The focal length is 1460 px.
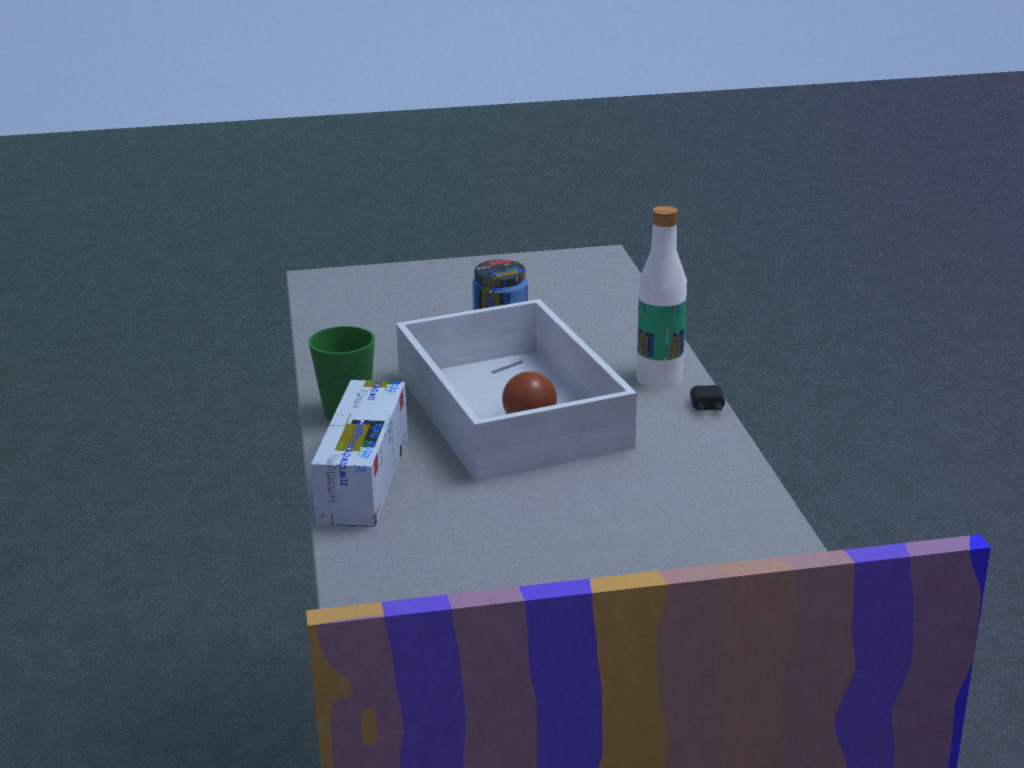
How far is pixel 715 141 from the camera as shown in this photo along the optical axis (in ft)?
19.028

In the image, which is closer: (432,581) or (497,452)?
(432,581)

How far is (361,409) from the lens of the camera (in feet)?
5.485

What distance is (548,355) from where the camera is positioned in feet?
6.341

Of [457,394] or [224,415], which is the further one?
[224,415]

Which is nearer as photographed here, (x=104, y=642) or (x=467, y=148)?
(x=104, y=642)

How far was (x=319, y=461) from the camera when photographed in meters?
1.566

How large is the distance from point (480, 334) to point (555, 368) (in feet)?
0.359

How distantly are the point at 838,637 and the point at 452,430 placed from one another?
0.643m

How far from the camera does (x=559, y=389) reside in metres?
1.872

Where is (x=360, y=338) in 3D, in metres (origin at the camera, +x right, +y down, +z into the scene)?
(-0.188, -0.056, 1.815)

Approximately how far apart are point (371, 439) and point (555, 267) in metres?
0.721

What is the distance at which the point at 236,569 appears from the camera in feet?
10.280

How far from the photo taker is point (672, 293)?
1818 mm

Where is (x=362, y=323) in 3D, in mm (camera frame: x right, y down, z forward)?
(-212, -86, 2074)

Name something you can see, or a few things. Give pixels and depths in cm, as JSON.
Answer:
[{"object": "ball", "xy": [528, 392], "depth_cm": 174.5}, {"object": "bottle", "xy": [662, 307], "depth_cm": 182.5}]

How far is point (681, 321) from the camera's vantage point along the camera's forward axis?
1.845 metres

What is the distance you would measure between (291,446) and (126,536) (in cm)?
51.1
